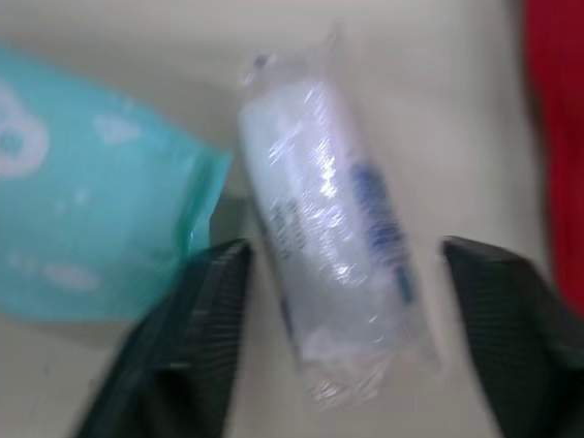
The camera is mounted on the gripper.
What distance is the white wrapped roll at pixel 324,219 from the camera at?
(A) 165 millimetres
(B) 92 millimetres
(B) 92 millimetres
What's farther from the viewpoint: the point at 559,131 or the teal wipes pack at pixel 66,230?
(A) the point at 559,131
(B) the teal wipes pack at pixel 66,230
(A) the point at 559,131
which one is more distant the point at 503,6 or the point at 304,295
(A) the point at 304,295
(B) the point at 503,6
(B) the point at 503,6
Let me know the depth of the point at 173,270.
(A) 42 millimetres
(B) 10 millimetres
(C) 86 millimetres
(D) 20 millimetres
(C) 86 millimetres
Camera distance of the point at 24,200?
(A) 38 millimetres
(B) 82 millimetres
(B) 82 millimetres
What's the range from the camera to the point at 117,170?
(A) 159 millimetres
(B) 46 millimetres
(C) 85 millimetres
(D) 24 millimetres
(C) 85 millimetres
